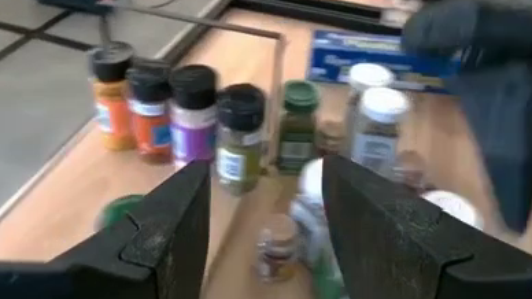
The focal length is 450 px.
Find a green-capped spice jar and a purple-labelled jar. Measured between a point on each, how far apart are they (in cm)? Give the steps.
Green-capped spice jar: at (296, 136), depth ≈ 47.6 cm
Purple-labelled jar: at (194, 78), depth ≈ 39.6 cm
Gap across the image ≈ 12.0 cm
Depth gap = 47.6 - 39.6 = 8.0 cm
Distance = sqrt(gap across the image^2 + depth gap^2) = sqrt(12.0^2 + 8.0^2) = 14.4 cm
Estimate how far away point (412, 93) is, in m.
0.638
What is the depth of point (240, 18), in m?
0.822
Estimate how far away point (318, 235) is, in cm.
37.6
